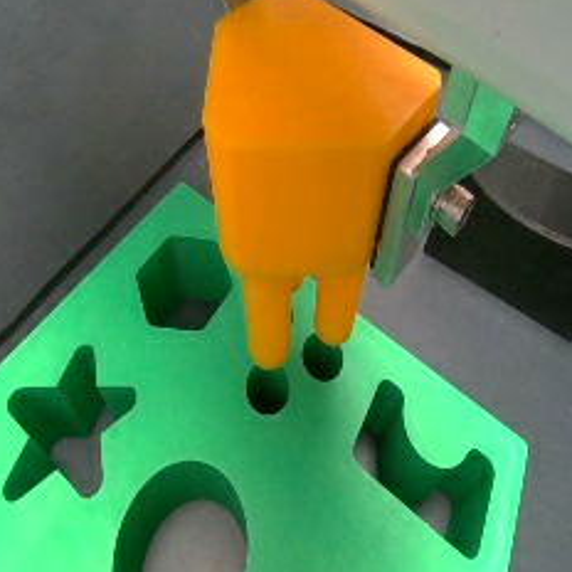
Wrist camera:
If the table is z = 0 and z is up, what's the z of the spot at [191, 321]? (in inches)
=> 0.0
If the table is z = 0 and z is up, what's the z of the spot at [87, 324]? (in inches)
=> 1.9
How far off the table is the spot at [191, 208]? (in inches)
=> 2.0
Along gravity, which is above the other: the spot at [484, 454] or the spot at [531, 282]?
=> spot at [484, 454]
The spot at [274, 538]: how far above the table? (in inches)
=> 2.0
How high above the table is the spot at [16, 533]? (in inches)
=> 2.0
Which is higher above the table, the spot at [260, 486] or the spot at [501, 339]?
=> spot at [260, 486]
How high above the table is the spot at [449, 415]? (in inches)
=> 2.0
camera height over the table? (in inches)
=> 9.0
